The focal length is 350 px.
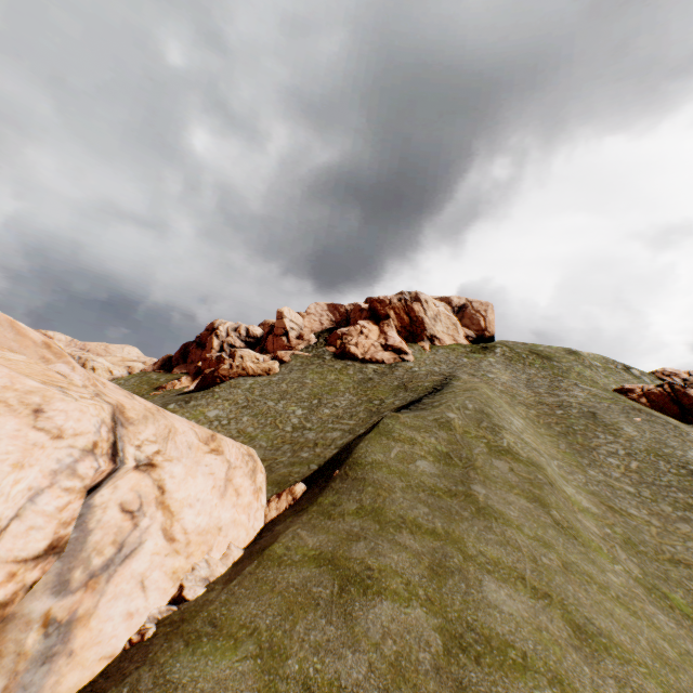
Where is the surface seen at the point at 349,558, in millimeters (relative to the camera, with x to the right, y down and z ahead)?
(87, 6806, 11141)

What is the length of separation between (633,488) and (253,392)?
35589mm

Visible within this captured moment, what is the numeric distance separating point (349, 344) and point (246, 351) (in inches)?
672

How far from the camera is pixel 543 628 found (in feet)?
31.3

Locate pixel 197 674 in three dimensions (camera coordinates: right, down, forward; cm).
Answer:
(-329, 723, 765)

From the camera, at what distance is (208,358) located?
57.5 metres

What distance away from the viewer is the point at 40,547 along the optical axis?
24.0 ft

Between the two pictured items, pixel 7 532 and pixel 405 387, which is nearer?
pixel 7 532

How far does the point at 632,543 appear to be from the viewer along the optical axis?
1667 centimetres

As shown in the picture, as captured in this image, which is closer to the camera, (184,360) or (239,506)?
(239,506)

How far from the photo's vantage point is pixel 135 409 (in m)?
11.9

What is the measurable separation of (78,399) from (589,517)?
73.5 ft

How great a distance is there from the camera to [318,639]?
848 centimetres

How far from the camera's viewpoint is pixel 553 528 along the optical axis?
49.0 feet

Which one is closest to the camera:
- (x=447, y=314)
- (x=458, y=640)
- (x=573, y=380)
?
(x=458, y=640)

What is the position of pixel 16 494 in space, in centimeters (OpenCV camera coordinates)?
(-667, 299, 701)

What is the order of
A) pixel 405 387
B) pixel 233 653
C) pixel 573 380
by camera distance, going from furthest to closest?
pixel 573 380 → pixel 405 387 → pixel 233 653

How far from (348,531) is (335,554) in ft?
5.17

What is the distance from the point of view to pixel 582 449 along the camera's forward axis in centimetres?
2734

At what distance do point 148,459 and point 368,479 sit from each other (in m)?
9.27

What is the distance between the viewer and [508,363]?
5456 cm

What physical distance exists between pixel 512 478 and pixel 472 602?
9.67m

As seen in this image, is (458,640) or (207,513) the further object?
(207,513)
